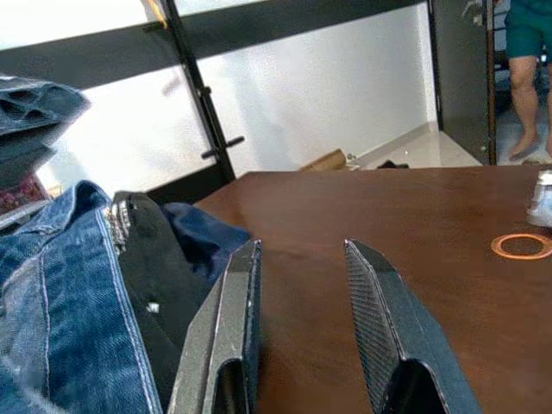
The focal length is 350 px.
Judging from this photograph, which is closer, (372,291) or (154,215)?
(372,291)

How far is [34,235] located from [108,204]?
5.9cm

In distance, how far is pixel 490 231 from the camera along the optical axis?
1.199 feet

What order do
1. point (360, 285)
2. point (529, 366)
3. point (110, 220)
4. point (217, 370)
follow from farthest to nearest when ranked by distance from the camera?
point (110, 220)
point (529, 366)
point (360, 285)
point (217, 370)

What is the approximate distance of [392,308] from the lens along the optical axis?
7.6 centimetres

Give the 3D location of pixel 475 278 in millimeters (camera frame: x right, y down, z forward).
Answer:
(180, 66, 312)

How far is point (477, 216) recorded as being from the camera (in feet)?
1.304

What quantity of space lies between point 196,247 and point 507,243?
0.296 m

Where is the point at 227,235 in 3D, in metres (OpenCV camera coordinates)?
(-0.041, 0.028, 0.311)

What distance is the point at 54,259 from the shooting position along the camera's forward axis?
230 millimetres

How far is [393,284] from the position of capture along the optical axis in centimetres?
8.3

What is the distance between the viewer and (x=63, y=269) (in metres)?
0.222

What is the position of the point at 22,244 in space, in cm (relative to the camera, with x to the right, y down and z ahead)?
(-18.0, 2.9, 25.3)

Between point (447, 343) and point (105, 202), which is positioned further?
point (105, 202)

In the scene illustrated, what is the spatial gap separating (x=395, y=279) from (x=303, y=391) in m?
0.206

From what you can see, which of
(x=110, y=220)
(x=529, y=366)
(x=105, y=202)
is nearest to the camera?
(x=529, y=366)

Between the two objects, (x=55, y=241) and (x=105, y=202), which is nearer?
(x=55, y=241)

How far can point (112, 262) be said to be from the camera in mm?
235

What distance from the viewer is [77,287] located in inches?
8.30

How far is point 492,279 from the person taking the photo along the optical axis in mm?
304

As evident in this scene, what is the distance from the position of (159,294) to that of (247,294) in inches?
6.95

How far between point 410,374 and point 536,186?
40.9 centimetres

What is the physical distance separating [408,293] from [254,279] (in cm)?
3.6
